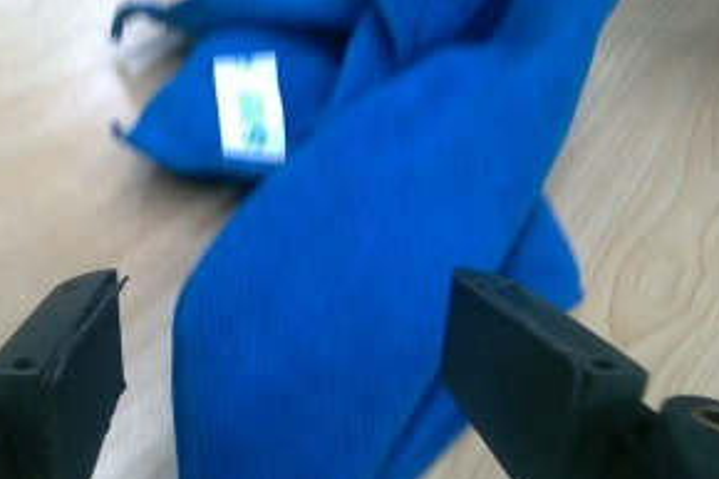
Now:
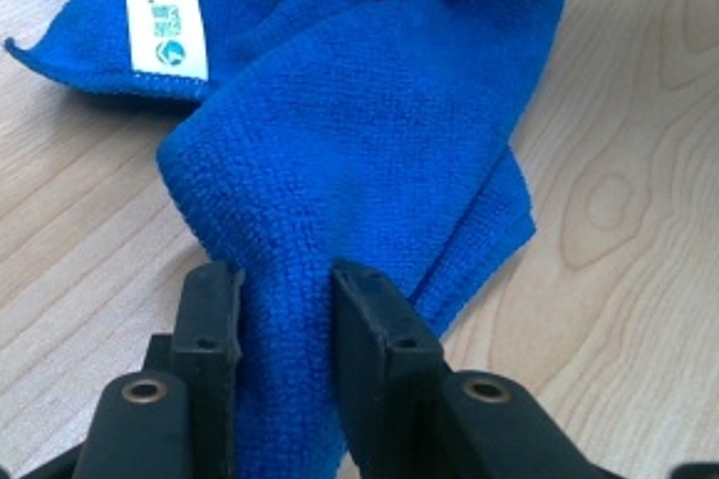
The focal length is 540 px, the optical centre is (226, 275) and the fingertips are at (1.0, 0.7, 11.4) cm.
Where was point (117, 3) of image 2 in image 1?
[207, 91]
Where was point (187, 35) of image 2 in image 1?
[269, 120]
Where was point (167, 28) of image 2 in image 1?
[251, 112]
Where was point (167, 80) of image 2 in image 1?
[251, 158]
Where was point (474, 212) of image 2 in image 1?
[513, 271]
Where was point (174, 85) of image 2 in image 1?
[257, 163]
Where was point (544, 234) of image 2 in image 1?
[593, 304]
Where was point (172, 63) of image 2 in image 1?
[256, 143]
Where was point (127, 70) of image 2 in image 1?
[215, 149]
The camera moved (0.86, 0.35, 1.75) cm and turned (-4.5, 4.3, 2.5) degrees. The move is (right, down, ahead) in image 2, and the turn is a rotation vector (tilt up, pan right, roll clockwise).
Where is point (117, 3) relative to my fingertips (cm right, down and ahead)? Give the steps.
Match in image 1: (207, 91)
Lens distortion: small
With the camera's turn undone = (207, 91) rotated by (4.5, -4.3, -2.5) degrees = (156, 43)
Disparity in y = 43 - 3 = 40 px
Pixels from centre = 43 - 275 = -232 px
Depth = (focal length * move down - pixels from centre * move ahead) / disparity = (540 * 0.35 - (-232) * 1.75) / 40 = (189 - (-406)) / 40 = 595 / 40 = 14.9 cm
Right of the camera = (x - centre x) * depth / focal length = (117 - 226) * 14.9 / 540 = -3.0 cm
Down from the camera = (y - centre y) * depth / focal length = (3 - 275) * 14.9 / 540 = -7.5 cm
Offset = (right, down, depth) - fingertips = (-3.0, -7.5, 14.9) - (1.0, 0.7, 11.4) = (-4.0, -8.2, 3.5) cm
Would the fingertips close on that exact spot? no
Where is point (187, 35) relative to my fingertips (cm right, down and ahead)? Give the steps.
Match in image 1: (269, 120)
Lens distortion: small
With the camera's turn undone = (269, 120) rotated by (4.5, -4.3, -2.5) degrees = (221, 73)
Disparity in y = 73 - 35 = 38 px
Pixels from centre = 73 - 275 = -202 px
Depth = (focal length * move down - pixels from centre * move ahead) / disparity = (540 * 0.35 - (-202) * 1.75) / 38 = (189 - (-353.5)) / 38 = 542.5 / 38 = 14.3 cm
Right of the camera = (x - centre x) * depth / focal length = (187 - 226) * 14.3 / 540 = -1.0 cm
Down from the camera = (y - centre y) * depth / focal length = (35 - 275) * 14.3 / 540 = -6.4 cm
Offset = (right, down, depth) - fingertips = (-1.0, -6.4, 14.3) - (1.0, 0.7, 11.4) = (-2.0, -7.1, 2.9) cm
Would the fingertips close on that exact spot? no
